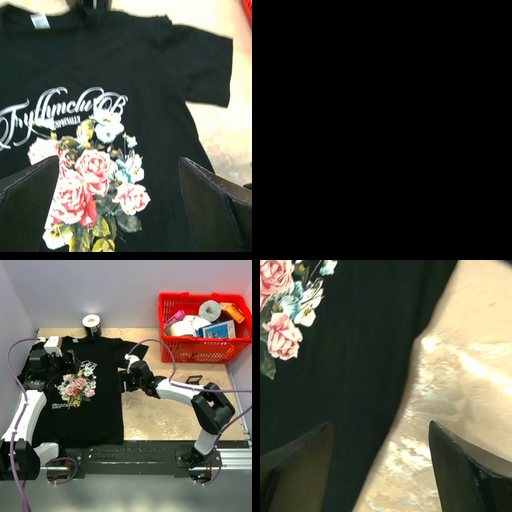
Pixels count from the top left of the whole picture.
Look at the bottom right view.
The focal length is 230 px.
the roses located at (261, 291) horizontal side vs hand ... left
gripper advance needed to reach the roses located at (261, 291) ... 19.0 cm
